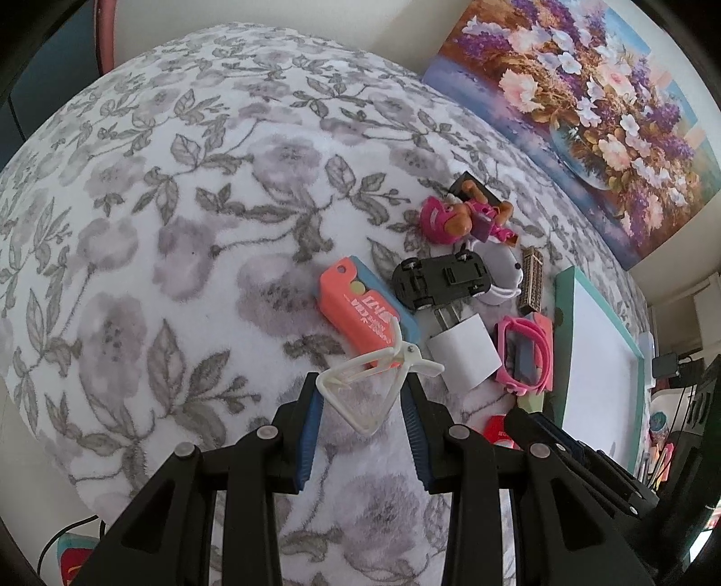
[INFO] the teal-rimmed tray at pixel [563, 315] vs the white charger block at pixel [464, 352] depth delta: 0.063 meters
[INFO] the white plastic clip at pixel [374, 383] distance from viewpoint: 0.169 meters
[INFO] shallower of the surface at [388, 528] and the red tube at pixel [496, 428]: the surface at [388, 528]
[INFO] the upturned black toy car at pixel [440, 277] camera depth: 0.185 meters
[INFO] the surface at [232, 224] range from camera: 0.173 meters
[INFO] the surface at [498, 132] depth beyond the floral blanket at pixel [180, 225]: 0.205 meters
